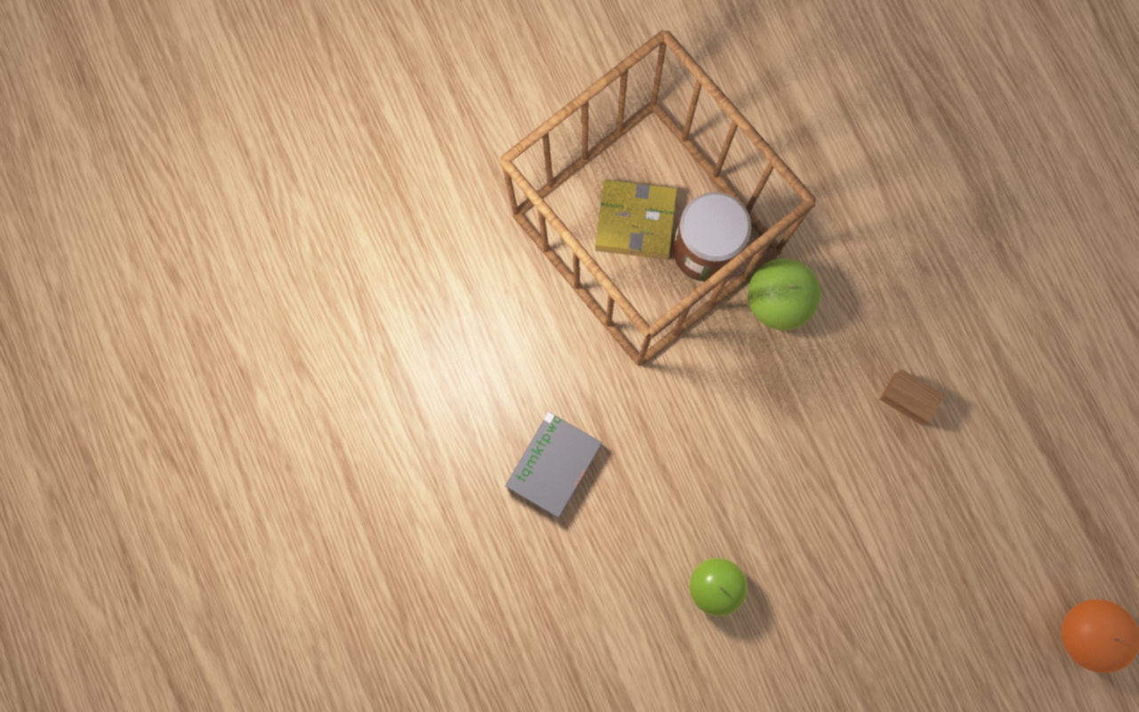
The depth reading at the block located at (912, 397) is 124 centimeters.
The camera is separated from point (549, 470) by 123 centimeters.
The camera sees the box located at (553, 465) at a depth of 123 centimeters.
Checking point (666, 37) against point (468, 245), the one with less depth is point (666, 37).
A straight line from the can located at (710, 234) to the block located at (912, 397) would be 29 centimeters long.
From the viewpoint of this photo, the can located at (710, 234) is 118 centimeters away.
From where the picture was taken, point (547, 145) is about 115 centimeters away.
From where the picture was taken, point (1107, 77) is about 132 centimeters away.
